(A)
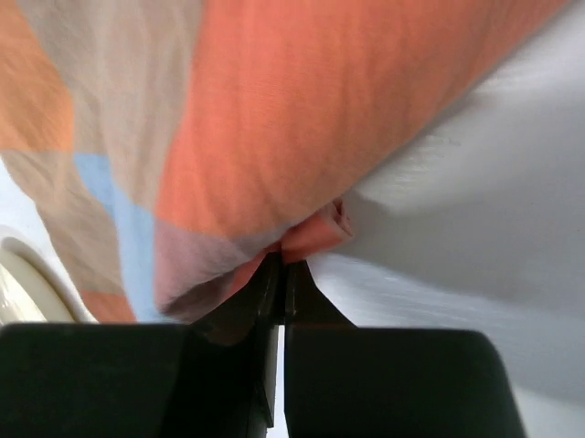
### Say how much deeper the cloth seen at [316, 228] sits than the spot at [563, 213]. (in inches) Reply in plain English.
It's 1.2 inches deeper.

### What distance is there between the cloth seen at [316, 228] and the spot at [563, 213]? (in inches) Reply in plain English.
Somewhere around 2.8 inches.

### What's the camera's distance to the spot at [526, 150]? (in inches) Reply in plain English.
Looks like 3.6 inches.

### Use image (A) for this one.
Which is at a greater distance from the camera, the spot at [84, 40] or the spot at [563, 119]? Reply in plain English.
That's the spot at [84, 40].

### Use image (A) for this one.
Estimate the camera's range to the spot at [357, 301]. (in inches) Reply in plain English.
I'd estimate 5.7 inches.

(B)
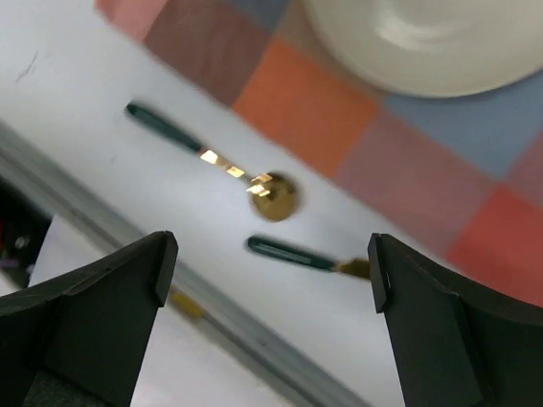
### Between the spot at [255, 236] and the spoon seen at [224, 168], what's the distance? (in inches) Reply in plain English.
I get 2.7 inches.

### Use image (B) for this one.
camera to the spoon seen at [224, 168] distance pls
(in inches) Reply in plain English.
Estimated at 13.4 inches.

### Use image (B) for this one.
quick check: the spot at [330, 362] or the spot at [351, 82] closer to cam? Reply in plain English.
The spot at [351, 82] is nearer the lens.

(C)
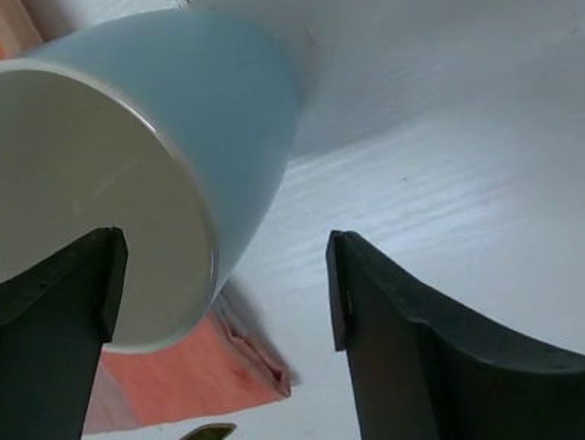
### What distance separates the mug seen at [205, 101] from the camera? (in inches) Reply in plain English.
Maybe 5.1 inches.

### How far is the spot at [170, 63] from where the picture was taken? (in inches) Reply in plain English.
It's 5.2 inches away.

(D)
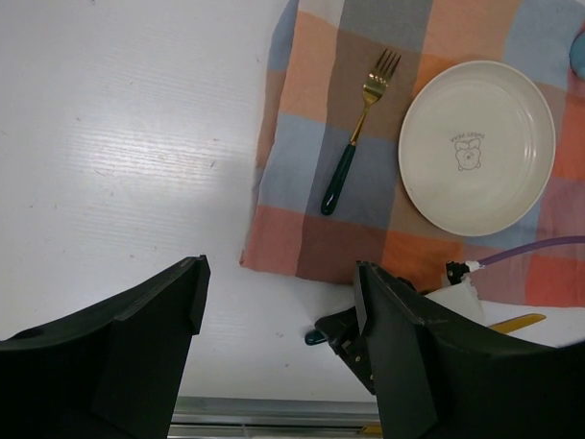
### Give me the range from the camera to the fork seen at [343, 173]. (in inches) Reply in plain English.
Around 16.8 inches.

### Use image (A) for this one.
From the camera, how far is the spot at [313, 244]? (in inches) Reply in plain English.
The spot at [313, 244] sits about 5.0 inches away.

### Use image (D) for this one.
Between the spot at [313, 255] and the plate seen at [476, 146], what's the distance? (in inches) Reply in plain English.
It's about 9.3 inches.

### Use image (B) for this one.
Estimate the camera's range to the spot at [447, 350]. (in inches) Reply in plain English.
Around 3.3 inches.

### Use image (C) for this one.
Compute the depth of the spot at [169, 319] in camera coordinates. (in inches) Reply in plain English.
Estimated at 5.9 inches.

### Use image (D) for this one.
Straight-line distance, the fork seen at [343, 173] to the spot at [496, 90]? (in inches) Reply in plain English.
It's about 8.2 inches.

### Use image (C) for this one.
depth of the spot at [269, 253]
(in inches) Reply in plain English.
The spot at [269, 253] sits about 9.9 inches away.

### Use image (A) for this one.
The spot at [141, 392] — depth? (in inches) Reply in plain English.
The depth is 1.2 inches.

